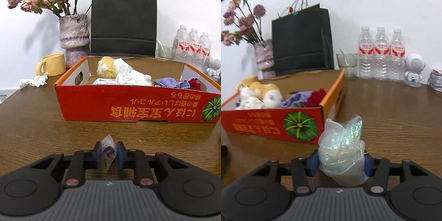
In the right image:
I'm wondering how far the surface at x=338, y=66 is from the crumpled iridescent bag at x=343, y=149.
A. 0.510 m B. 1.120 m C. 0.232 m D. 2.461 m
A
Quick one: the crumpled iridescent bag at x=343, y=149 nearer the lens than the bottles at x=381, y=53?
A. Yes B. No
A
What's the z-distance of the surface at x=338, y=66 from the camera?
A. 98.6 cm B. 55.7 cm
B
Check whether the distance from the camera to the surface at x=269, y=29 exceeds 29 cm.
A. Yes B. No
A
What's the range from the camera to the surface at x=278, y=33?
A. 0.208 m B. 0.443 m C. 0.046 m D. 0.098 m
B
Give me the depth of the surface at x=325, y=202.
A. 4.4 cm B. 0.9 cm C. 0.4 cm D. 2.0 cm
A
